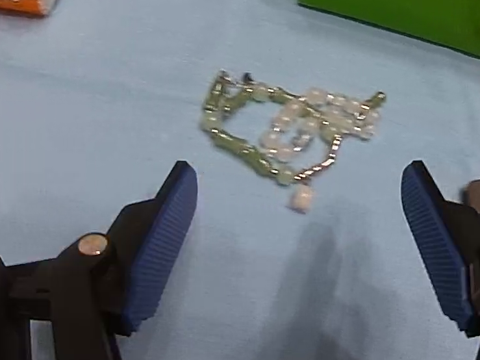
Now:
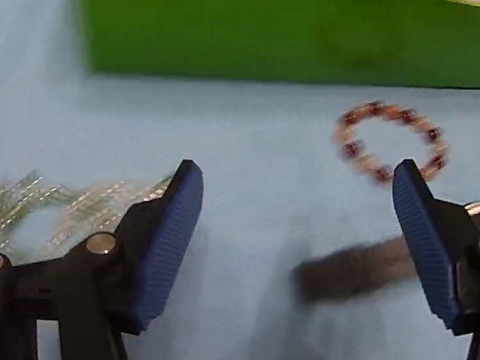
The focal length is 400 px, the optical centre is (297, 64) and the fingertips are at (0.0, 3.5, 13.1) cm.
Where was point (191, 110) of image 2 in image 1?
[384, 51]
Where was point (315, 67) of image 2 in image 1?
[469, 41]
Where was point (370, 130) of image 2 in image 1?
out of view
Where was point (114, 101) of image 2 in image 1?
[321, 30]
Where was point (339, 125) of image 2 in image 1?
out of view
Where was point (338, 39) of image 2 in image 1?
out of view
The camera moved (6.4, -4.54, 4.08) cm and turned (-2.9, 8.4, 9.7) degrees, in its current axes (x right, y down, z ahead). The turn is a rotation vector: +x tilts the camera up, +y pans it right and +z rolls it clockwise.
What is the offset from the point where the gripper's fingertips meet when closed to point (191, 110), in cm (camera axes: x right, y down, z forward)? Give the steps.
In image 1: (384, 51)
Lens distortion: small
Without the rotation = (384, 51) rotated by (2.9, -8.4, -9.7) degrees = (319, 22)
Parallax in x = 319 - 191 = 128 px
Pixels from centre = 319 - 297 = 22 px
Depth = (focal length * move right - pixels from centre * move ahead) / parallax = (400 * 6.4 - 22 * 4.08) / 128 = (2560 - 89.76) / 128 = 2470.24 / 128 = 19.3 cm
Right of the camera = (x - centre x) * depth / focal length = (191 - 297) * 19.3 / 400 = -5.1 cm
Down from the camera = (y - centre y) * depth / focal length = (110 - 64) * 19.3 / 400 = 2.2 cm
From the fingertips = (right, down, depth) - fingertips = (-5.1, 2.2, 19.3) - (0.0, 3.5, 13.1) = (-5.1, -1.3, 6.2) cm
Would closing now pinch that exact spot? no
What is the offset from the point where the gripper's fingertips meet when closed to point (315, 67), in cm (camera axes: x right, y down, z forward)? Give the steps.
In image 1: (469, 41)
Lens distortion: too large to triangulate
Depth ≈ 20.3 cm
Right of the camera = (x - centre x) * depth / focal length = (315 - 297) * 20.3 / 400 = 0.9 cm
Down from the camera = (y - centre y) * depth / focal length = (67 - 64) * 20.3 / 400 = 0.2 cm
From the fingertips = (right, down, depth) - fingertips = (0.9, 0.2, 20.3) - (0.0, 3.5, 13.1) = (0.9, -3.3, 7.2) cm
Would closing now pinch that exact spot? no
